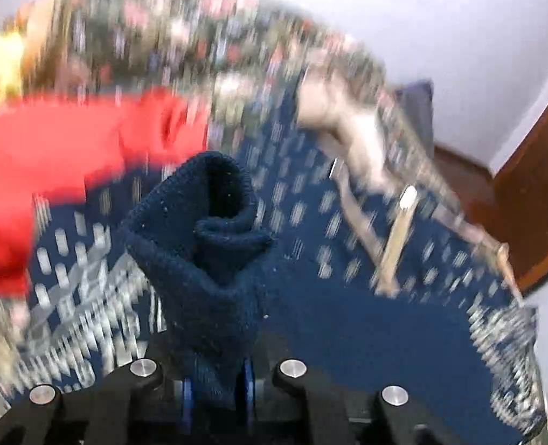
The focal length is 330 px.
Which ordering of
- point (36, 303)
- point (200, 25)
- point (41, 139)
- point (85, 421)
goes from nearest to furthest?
point (85, 421)
point (36, 303)
point (41, 139)
point (200, 25)

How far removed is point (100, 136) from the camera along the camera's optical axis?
282mm

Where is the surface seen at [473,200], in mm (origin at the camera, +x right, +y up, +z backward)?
(1174, 125, -1675)

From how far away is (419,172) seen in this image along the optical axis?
0.509 meters

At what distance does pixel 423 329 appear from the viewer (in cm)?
24.2

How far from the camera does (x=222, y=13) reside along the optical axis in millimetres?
469

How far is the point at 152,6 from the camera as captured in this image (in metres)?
0.397

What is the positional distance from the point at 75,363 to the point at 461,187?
197.1 centimetres

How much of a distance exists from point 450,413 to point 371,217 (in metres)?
0.177

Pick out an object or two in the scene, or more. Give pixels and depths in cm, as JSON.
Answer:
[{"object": "red garment", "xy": [47, 181], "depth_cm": 22.8}]

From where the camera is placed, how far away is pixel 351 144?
11.18 inches

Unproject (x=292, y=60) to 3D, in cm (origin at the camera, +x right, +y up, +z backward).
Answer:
(3.8, 26.3, -49.7)

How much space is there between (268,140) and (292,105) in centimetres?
8.9

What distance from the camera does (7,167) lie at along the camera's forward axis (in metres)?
0.217

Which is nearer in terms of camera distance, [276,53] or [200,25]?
[200,25]

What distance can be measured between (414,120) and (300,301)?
1.400 metres

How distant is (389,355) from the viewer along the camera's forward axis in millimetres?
219

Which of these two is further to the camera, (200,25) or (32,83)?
(200,25)
